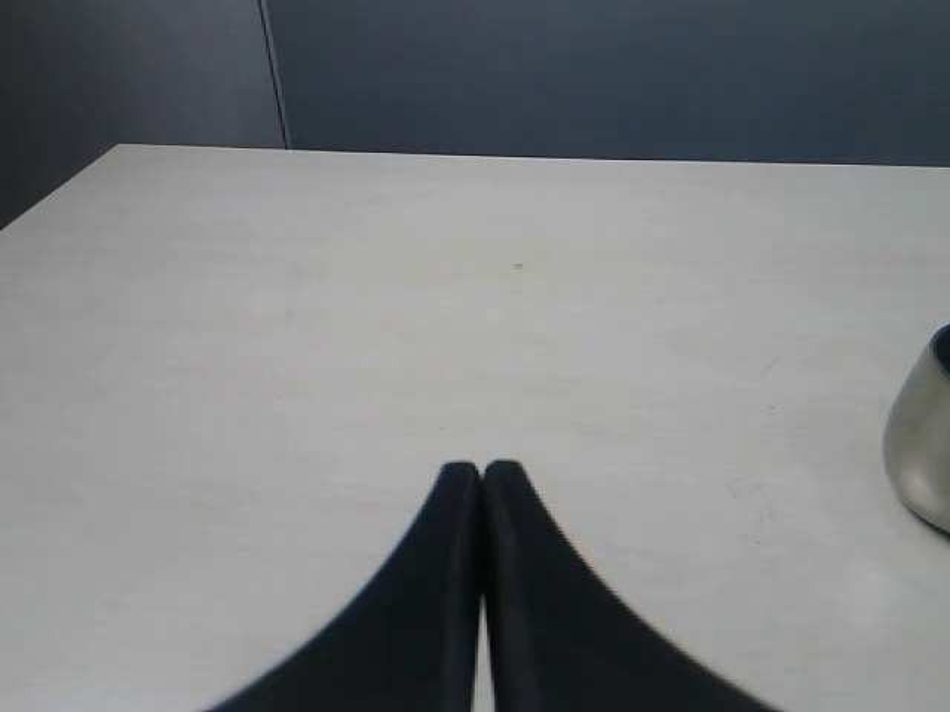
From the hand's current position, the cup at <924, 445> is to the right.
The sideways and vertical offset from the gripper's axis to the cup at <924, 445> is 20.0 cm right and 9.5 cm down.
